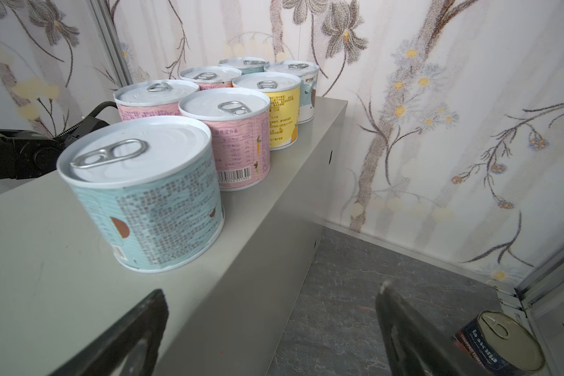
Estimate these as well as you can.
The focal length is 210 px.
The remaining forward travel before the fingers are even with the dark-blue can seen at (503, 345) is 10.8 centimeters.
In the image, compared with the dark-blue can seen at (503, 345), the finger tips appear higher.
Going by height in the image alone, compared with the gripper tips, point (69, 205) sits higher.
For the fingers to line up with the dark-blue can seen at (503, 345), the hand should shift 33.8 centimeters to the right.
